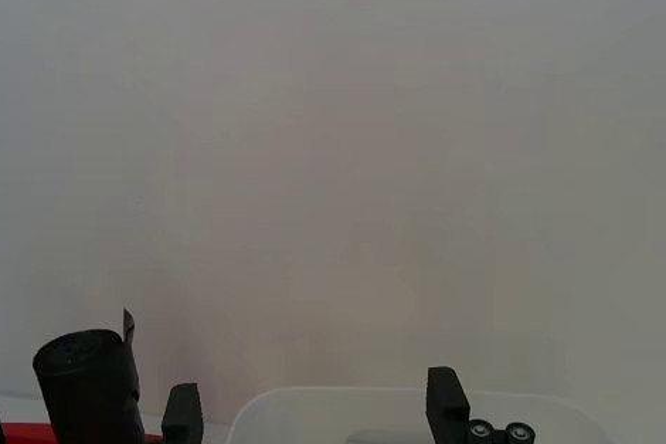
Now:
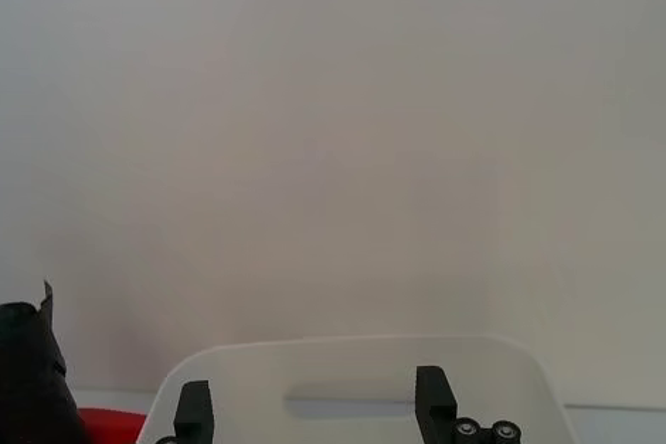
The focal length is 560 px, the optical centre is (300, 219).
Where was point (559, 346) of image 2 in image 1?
[607, 413]
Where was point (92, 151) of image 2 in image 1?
[174, 188]
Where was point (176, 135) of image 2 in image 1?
[257, 181]
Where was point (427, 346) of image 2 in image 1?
[489, 404]
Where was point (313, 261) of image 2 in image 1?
[375, 310]
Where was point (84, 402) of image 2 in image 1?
hidden
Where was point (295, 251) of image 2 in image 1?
[358, 299]
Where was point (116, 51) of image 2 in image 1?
[212, 100]
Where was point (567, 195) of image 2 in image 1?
[630, 268]
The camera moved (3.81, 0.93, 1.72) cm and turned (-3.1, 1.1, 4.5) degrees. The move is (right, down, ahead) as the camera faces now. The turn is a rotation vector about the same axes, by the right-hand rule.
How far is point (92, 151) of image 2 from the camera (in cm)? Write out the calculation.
Match in image 1: (174, 188)
Lens distortion: small
Corrected for the turn = (174, 188) rotated by (3.1, -1.1, -4.5) degrees = (159, 168)
Disparity in x = 159 - 92 = 67 px
Pixels from centre = 159 - 300 = -141 px
Depth = (focal length × move right - pixels from centre × move ahead) / disparity = (560 × 3.81 - (-141) × 1.72) / 67 = (2133.6 - (-242.52)) / 67 = 2376.12 / 67 = 35.5 cm
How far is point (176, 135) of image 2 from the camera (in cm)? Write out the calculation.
Match in image 1: (257, 181)
Lens distortion: small
Corrected for the turn = (257, 181) rotated by (3.1, -1.1, -4.5) degrees = (242, 154)
Disparity in x = 242 - 176 = 66 px
Pixels from centre = 242 - 300 = -58 px
Depth = (focal length × move right - pixels from centre × move ahead) / disparity = (560 × 3.81 - (-58) × 1.72) / 66 = (2133.6 - (-99.76)) / 66 = 2233.36 / 66 = 33.8 cm
